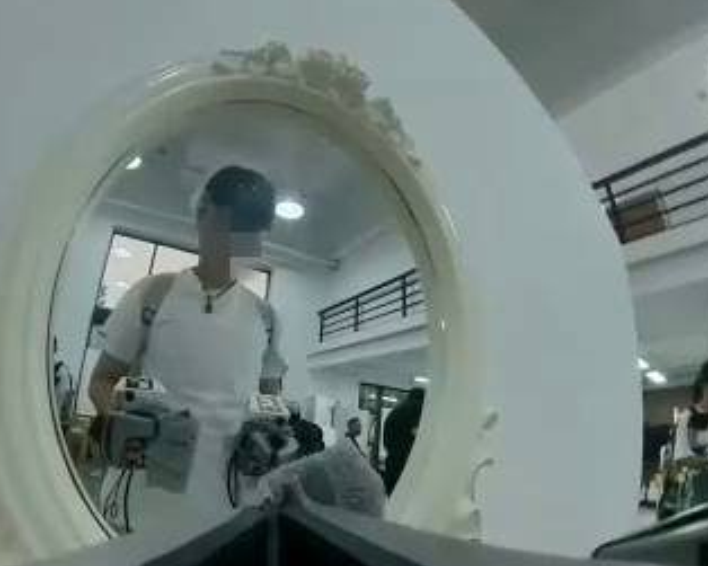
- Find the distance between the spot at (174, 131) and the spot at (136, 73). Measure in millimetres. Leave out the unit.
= 74
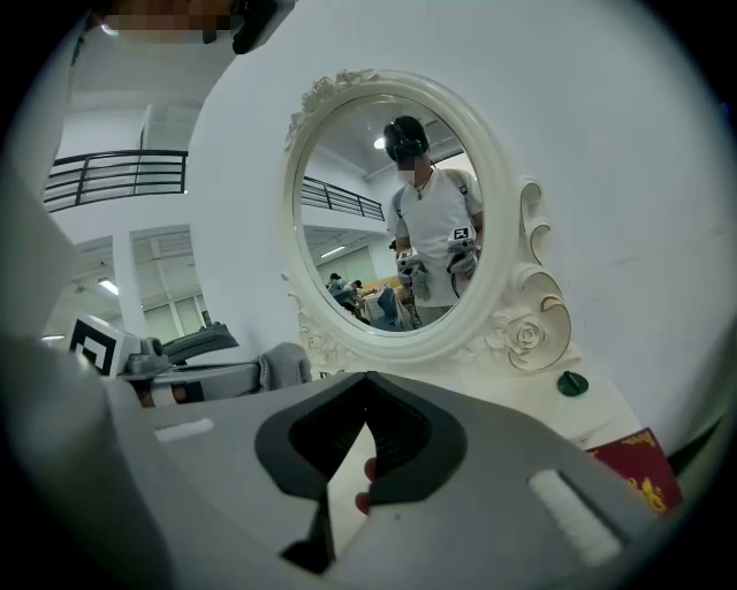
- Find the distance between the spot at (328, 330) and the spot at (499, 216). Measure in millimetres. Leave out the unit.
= 431
